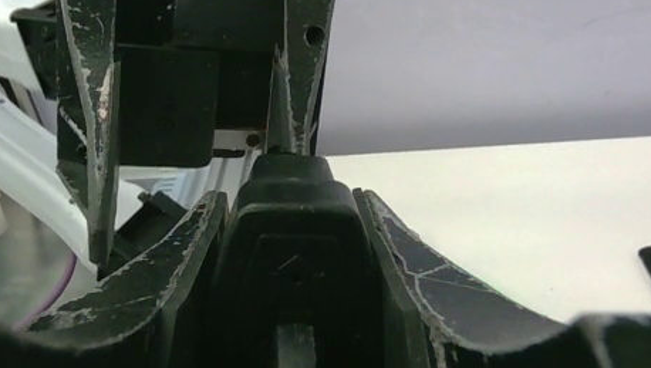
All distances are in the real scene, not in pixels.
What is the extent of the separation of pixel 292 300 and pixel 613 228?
610 mm

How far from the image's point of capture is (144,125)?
9.24 inches

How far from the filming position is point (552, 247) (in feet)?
2.018

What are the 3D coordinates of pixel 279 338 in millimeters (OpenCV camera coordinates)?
(-7, 23, 93)

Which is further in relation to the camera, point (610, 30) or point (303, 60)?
point (610, 30)

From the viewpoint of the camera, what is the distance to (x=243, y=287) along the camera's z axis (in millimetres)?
96

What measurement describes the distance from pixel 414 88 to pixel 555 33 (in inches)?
6.79

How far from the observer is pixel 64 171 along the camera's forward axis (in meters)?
0.233

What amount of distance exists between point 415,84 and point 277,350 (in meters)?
0.686

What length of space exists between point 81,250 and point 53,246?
0.237 meters

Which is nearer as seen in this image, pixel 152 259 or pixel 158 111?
pixel 152 259

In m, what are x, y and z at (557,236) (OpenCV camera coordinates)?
(0.231, 0.051, 0.628)

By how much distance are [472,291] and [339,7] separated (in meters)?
0.644

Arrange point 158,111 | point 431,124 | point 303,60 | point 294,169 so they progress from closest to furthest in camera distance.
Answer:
point 294,169 → point 303,60 → point 158,111 → point 431,124

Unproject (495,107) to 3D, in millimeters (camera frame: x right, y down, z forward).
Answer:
(211, -97, 769)

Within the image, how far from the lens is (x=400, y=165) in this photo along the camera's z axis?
2.446 ft

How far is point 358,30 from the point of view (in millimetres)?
711

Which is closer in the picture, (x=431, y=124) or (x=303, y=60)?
(x=303, y=60)

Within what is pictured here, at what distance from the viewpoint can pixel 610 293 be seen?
22.29 inches

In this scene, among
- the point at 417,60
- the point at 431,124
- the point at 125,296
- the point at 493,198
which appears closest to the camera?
the point at 125,296

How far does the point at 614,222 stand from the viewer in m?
0.634

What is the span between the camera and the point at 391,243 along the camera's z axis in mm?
108

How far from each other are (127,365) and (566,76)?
756mm
